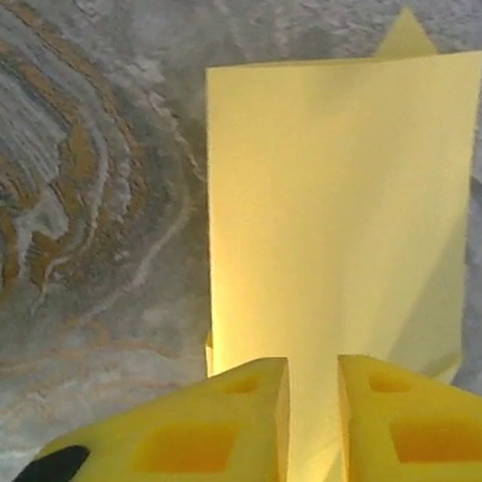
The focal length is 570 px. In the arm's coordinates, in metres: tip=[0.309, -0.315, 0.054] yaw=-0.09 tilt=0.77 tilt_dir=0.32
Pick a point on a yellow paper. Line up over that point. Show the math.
Yellow paper: pixel (341, 157)
Where the gripper would land: (194, 317)
Error right in the picture ≈ 0.036 m
Error up in the picture ≈ 0.031 m
Picture right, in the arm's axes = (cos(yaw), sin(yaw)) = (cos(-0.09), sin(-0.09)) = (0.996, -0.090)
Picture up, in the arm's axes = (-sin(yaw), cos(yaw)) = (0.090, 0.996)
Move = error right × picture right + error up × picture up = 0.036 × (0.996, -0.090) + 0.031 × (0.090, 0.996) = (0.039, 0.028) m
New position = tip + move = (0.309, -0.315) + (0.039, 0.028) = (0.348, -0.287) m
Distance to move = √(0.039² + 0.028²) = 0.048 m
Already lined up (within 0.02 m)? 0.048 ≥ 0.02, so no
